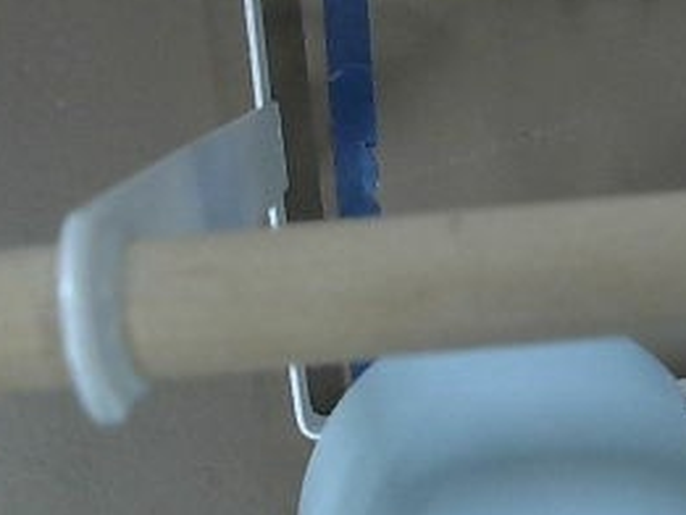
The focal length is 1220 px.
The estimated depth of pixel (3,22) from the camera is 11.1 in.
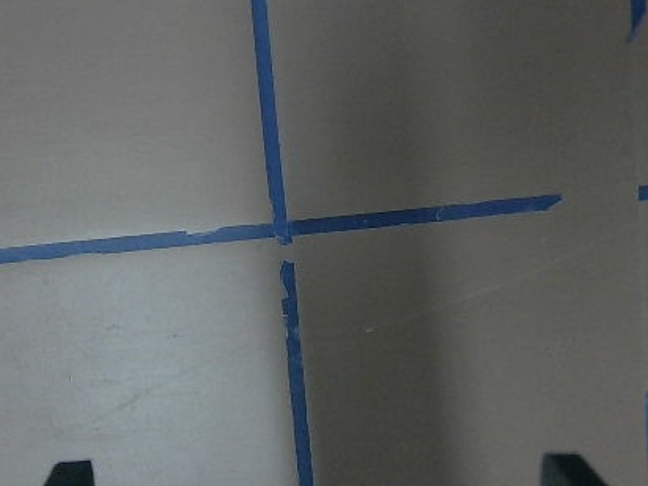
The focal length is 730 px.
The estimated depth of pixel (590,142) from the camera is 19.6 in.
